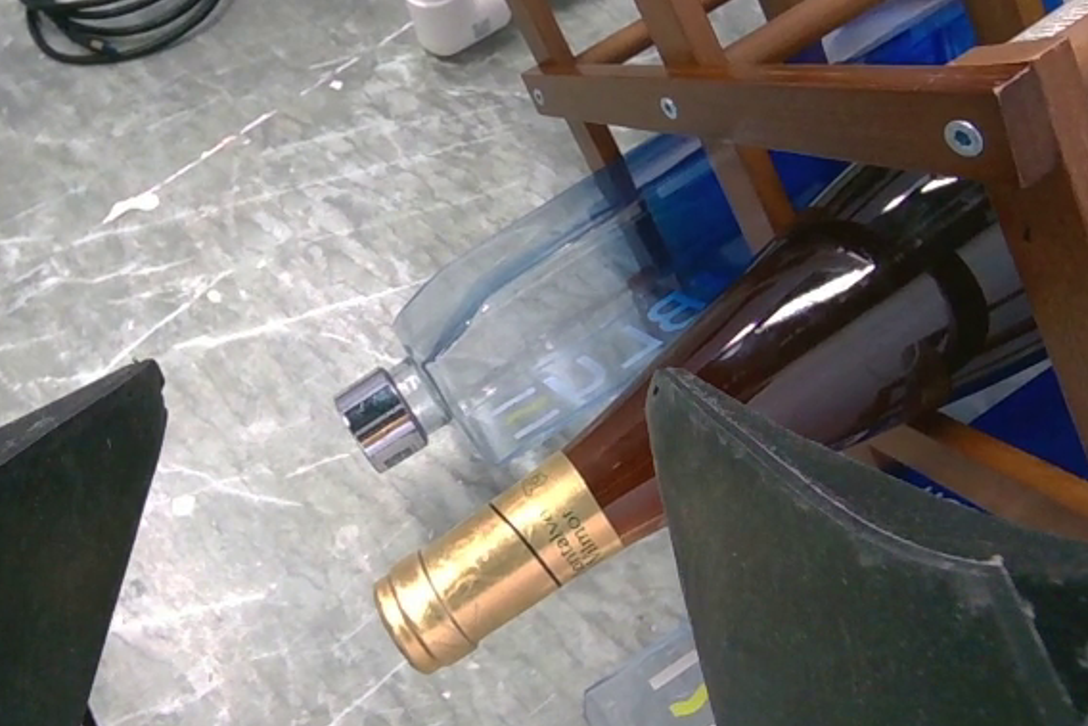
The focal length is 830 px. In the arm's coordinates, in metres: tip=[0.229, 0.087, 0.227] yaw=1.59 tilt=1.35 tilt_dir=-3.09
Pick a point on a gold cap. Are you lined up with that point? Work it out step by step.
Gold cap: pixel (533, 537)
Spot straight below the gripper: (514, 571)
Offset right in the image ≈ 0.018 m
Offset up in the image ≈ -0.012 m (measured in the arm's xy plane; from this camera angle, the point appears above the landing spot)
Image right, in the arm's axes = (cos(yaw), sin(yaw)) = (cos(1.59), sin(1.59)) = (-0.019, 1.000)
Image up, in the arm's axes = (-sin(yaw), cos(yaw)) = (-1.000, -0.019)
Move = offset right × image right + offset up × image up = 0.018 × (-0.019, 1.000) + (-0.012) × (-1.000, -0.019) = (0.012, 0.018) m
New position = tip + move = (0.229, 0.087) + (0.012, 0.018) = (0.241, 0.105) m
Length of the move = √(0.012² + 0.018²) = 0.022 m
Lined up (within 0.02 m)? 0.022 ≥ 0.02, so no
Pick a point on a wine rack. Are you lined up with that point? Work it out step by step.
Wine rack: pixel (995, 125)
Spot straight below the gripper: (514, 571)
Offset right in the image ≈ 0.107 m
Offset up in the image ≈ 0.038 m
Image right, in the arm's axes = (cos(yaw), sin(yaw)) = (cos(1.59), sin(1.59)) = (-0.019, 1.000)
Image up, in the arm's axes = (-sin(yaw), cos(yaw)) = (-1.000, -0.019)
Move = offset right × image right + offset up × image up = 0.107 × (-0.019, 1.000) + 0.038 × (-1.000, -0.019) = (-0.040, 0.106) m
New position = tip + move = (0.229, 0.087) + (-0.040, 0.106) = (0.189, 0.193) m
Length of the move = √((-0.040)² + 0.106²) = 0.113 m
Lined up (within 0.02 m)? 0.113 ≥ 0.02, so no
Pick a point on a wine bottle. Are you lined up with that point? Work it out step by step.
Wine bottle: pixel (872, 320)
Spot straight below the gripper: (514, 571)
Offset right in the image ≈ 0.106 m
Offset up in the image ≈ 0.035 m
Image right, in the arm's axes = (cos(yaw), sin(yaw)) = (cos(1.59), sin(1.59)) = (-0.019, 1.000)
Image up, in the arm's axes = (-sin(yaw), cos(yaw)) = (-1.000, -0.019)
Move = offset right × image right + offset up × image up = 0.106 × (-0.019, 1.000) + 0.035 × (-1.000, -0.019) = (-0.037, 0.105) m
New position = tip + move = (0.229, 0.087) + (-0.037, 0.105) = (0.192, 0.192) m
Length of the move = √((-0.037)² + 0.105²) = 0.111 m
Lined up (within 0.02 m)? 0.111 ≥ 0.02, so no
